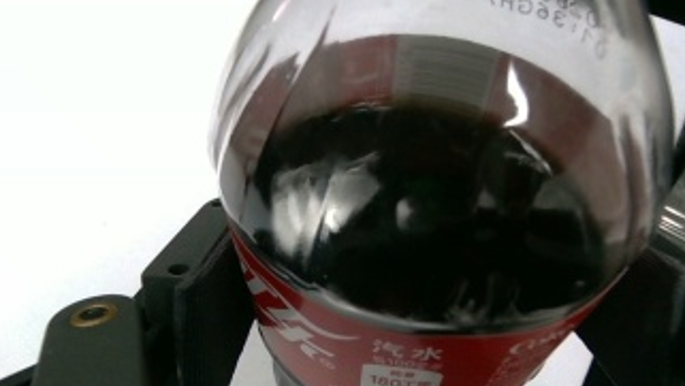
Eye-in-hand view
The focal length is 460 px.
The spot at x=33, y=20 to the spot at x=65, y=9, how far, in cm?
approx. 2.3 cm

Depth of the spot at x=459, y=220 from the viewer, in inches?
approx. 2.4 in

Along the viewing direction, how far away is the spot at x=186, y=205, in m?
approx. 0.235 m

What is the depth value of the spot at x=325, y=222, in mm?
approx. 64 mm

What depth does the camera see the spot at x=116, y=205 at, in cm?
approx. 23.3 cm

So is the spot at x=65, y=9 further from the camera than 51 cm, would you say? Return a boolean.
false

